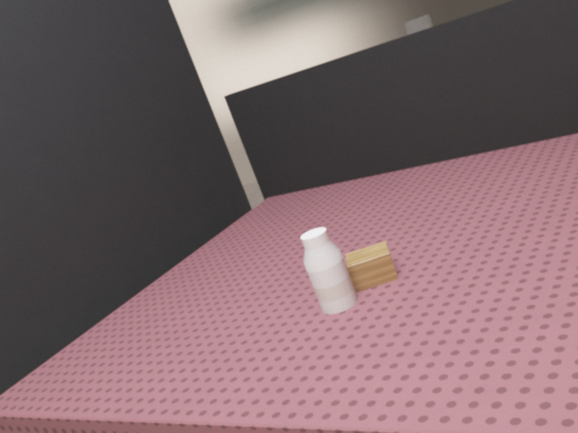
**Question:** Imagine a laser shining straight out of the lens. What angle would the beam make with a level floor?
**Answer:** 15 deg.

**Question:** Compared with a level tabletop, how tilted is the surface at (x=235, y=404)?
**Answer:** 0 deg.

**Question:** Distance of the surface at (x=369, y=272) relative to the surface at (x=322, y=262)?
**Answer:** 0.072 m.

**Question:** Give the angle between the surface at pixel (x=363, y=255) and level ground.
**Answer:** 0 deg.

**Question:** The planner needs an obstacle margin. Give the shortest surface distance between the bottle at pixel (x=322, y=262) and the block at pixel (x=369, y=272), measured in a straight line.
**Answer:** 0.004 m.

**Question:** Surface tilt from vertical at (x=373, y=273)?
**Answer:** 0 deg.

